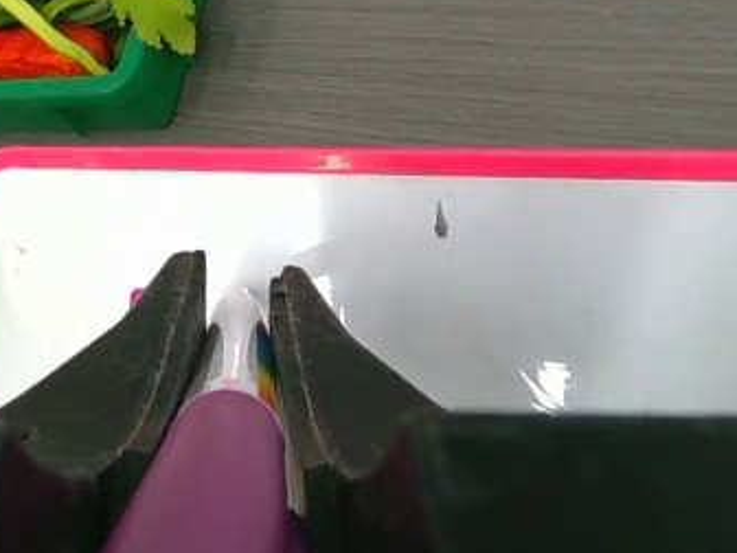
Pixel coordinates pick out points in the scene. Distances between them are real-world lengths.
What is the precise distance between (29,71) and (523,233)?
14.11 inches

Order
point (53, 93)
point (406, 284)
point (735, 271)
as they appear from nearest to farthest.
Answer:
point (735, 271) → point (406, 284) → point (53, 93)

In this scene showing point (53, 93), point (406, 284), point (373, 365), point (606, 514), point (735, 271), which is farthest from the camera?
point (53, 93)

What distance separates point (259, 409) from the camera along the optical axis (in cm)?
9.1

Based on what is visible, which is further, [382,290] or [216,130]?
[216,130]

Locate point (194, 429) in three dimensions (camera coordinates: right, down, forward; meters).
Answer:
(-0.016, 0.014, 0.080)

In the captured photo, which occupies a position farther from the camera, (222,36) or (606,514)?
(222,36)

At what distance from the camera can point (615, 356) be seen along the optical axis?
0.584 feet

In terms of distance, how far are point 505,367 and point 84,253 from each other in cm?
11.0

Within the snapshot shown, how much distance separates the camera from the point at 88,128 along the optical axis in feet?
1.535

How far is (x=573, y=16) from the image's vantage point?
40.9 cm

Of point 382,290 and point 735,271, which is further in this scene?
point 382,290

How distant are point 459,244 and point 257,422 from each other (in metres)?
0.105

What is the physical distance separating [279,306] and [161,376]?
3.2 cm

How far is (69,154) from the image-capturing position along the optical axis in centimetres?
21.6

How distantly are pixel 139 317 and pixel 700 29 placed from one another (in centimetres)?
34.6

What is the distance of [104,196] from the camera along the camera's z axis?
0.700 feet

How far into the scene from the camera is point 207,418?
0.276ft

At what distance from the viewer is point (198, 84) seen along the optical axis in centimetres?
46.2

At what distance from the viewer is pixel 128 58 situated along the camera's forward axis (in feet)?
1.312

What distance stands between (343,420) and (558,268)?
0.103 m

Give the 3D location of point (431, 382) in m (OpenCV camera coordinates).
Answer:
(0.013, 0.022, 0.192)

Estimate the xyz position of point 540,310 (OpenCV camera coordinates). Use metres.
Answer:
(0.034, 0.006, 0.181)
